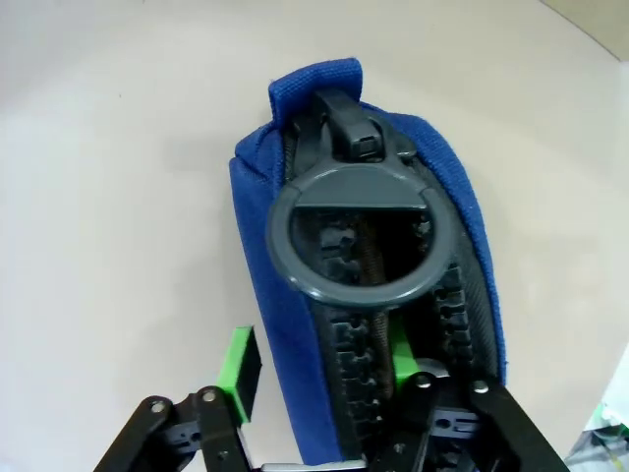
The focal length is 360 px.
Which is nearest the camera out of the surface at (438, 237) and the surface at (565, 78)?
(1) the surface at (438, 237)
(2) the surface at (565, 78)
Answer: (1) the surface at (438, 237)
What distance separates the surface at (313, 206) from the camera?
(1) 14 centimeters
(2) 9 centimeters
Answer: (2) 9 centimeters
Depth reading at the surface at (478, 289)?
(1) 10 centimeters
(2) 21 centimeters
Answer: (1) 10 centimeters
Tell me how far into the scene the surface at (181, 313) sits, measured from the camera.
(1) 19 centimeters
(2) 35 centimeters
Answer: (1) 19 centimeters
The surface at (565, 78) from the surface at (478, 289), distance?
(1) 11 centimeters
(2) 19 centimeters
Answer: (2) 19 centimeters
